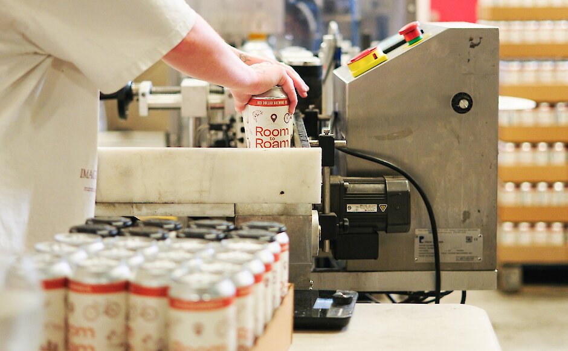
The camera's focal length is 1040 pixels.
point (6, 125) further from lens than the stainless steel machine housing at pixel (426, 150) No
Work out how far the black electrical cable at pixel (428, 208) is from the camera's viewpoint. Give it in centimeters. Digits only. 161.8
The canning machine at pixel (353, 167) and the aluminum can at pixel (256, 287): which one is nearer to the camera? aluminum can
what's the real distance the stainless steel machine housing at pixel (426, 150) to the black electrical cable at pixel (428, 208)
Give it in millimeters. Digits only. 92
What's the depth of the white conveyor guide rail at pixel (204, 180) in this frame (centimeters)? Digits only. 138.9
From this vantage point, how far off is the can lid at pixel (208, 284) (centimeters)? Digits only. 97.5
